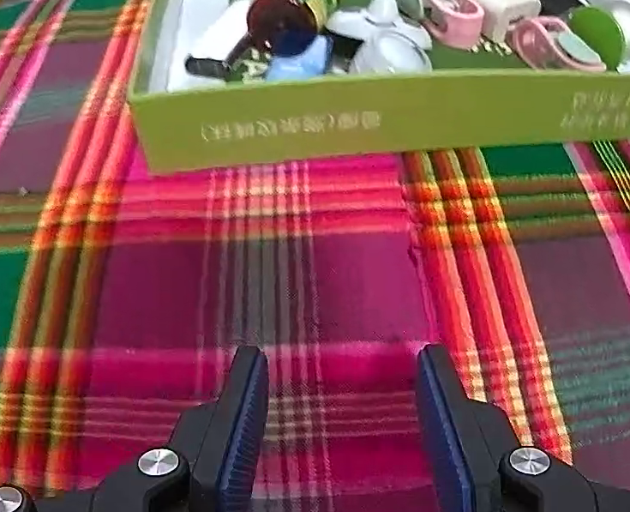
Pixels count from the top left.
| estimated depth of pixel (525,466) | 0.08 m |
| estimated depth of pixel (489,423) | 0.09 m |
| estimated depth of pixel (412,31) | 0.20 m |
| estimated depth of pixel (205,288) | 0.15 m |
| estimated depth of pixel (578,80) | 0.16 m |
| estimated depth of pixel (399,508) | 0.12 m |
